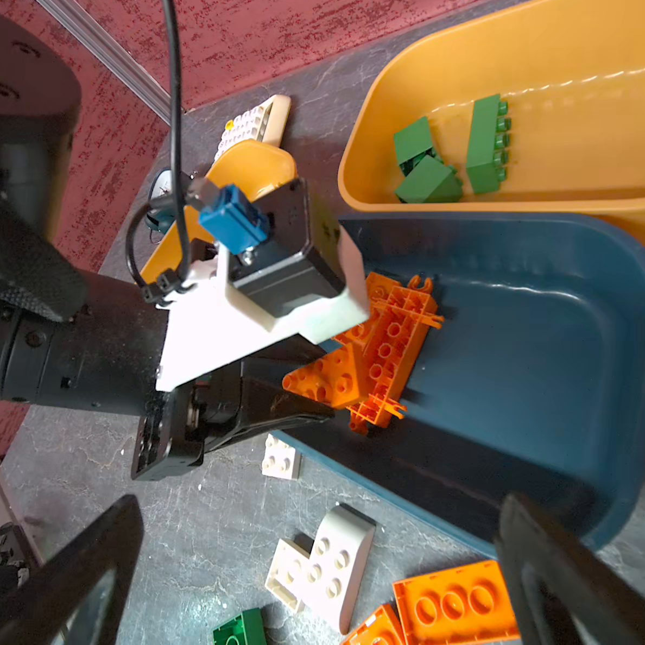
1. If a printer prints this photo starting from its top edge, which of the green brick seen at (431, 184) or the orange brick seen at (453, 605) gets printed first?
The green brick
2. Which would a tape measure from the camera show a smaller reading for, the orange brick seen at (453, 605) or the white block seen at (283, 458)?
The orange brick
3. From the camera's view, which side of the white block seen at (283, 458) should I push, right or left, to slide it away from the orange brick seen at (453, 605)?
Right
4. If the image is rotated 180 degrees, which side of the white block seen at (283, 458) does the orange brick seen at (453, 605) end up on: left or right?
Left
